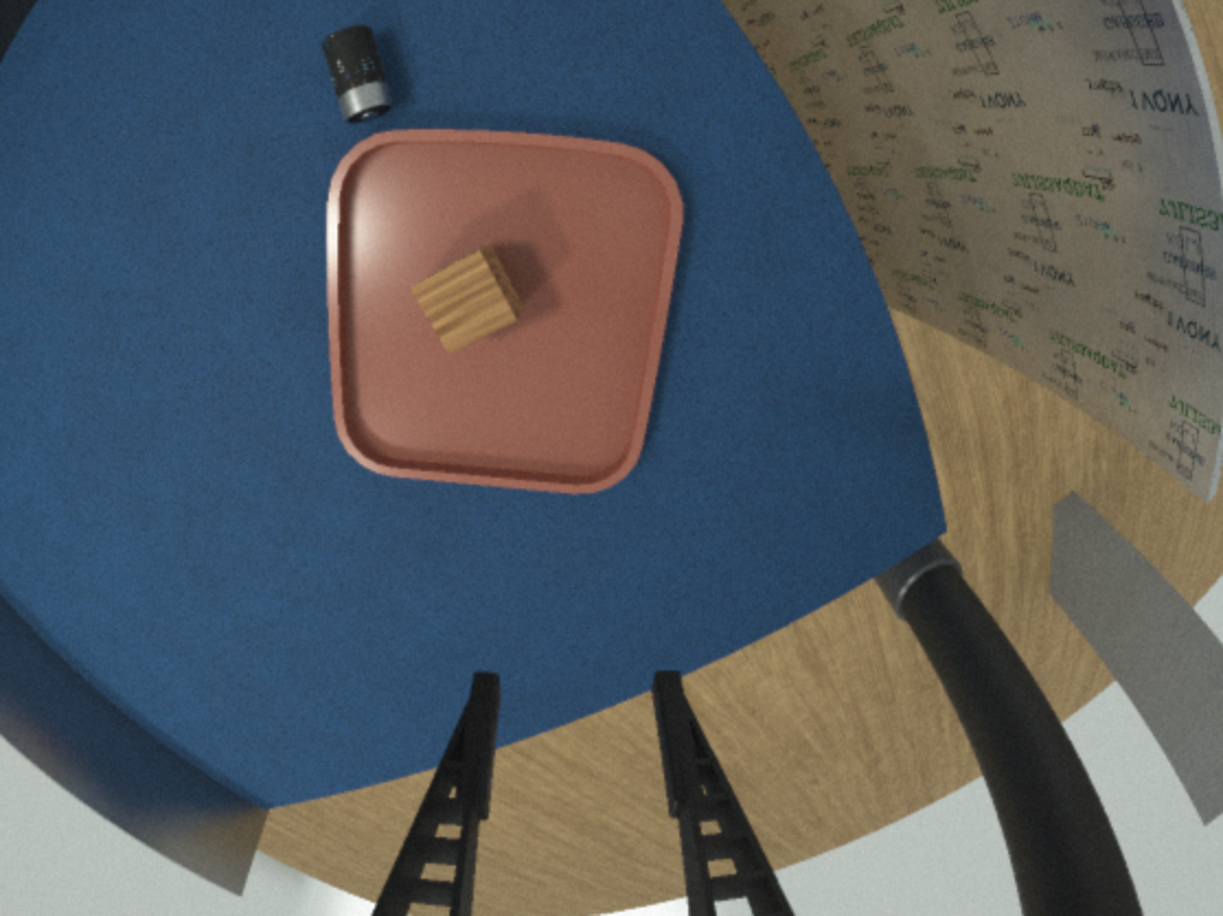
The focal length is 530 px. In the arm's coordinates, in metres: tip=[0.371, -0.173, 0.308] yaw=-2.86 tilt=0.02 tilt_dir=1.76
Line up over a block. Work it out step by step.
Block: at (467, 299)
Where the gripper would land: (566, 362)
Error right in the image ≈ -0.058 m
Error up in the image ≈ 0.055 m
Image right, in the arm's axes = (cos(yaw), sin(yaw)) = (cos(-2.86), sin(-2.86)) = (-0.961, -0.278)
Image up, in the arm's axes = (-sin(yaw), cos(yaw)) = (0.278, -0.961)
Move = error right × image right + error up × image up = -0.058 × (-0.961, -0.278) + 0.055 × (0.278, -0.961) = (0.071, -0.037) m
Goal = tip + move = (0.371, -0.173) + (0.071, -0.037) = (0.442, -0.210) m
Length of the move = √(0.071² + (-0.037)²) = 0.080 m
Lined up before the move (within 0.02 m)? 0.080 ≥ 0.02, so no
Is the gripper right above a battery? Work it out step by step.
Battery: at (358, 73)
Where the gripper would land: (566, 362)
Error right in the image ≈ -0.123 m
Error up in the image ≈ 0.205 m
Image right, in the arm's axes = (cos(yaw), sin(yaw)) = (cos(-2.86), sin(-2.86)) = (-0.961, -0.278)
Image up, in the arm's axes = (-sin(yaw), cos(yaw)) = (0.278, -0.961)
Move = error right × image right + error up × image up = -0.123 × (-0.961, -0.278) + 0.205 × (0.278, -0.961) = (0.175, -0.163) m
Goal = tip + move = (0.371, -0.173) + (0.175, -0.163) = (0.546, -0.336) m
Length of the move = √(0.175² + (-0.163)²) = 0.239 m
Lined up (within 0.02 m)? 0.239 ≥ 0.02, so no
